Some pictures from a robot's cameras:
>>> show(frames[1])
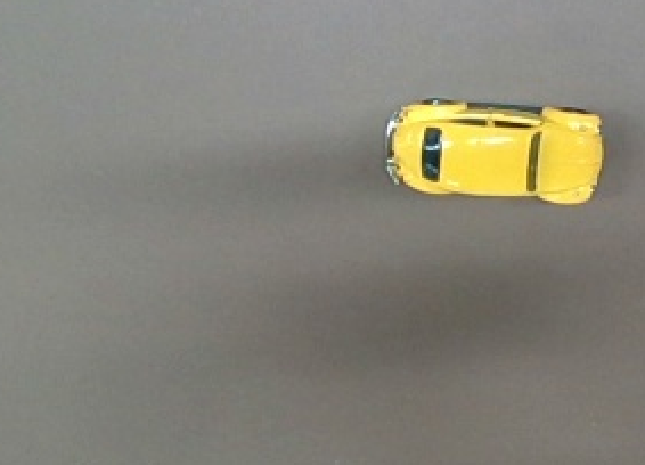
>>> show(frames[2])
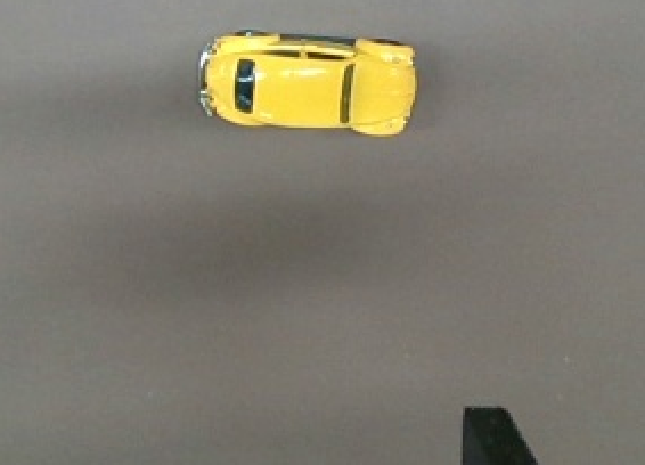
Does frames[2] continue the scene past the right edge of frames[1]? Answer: yes
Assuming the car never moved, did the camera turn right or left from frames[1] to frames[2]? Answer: right
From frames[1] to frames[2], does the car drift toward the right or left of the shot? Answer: left
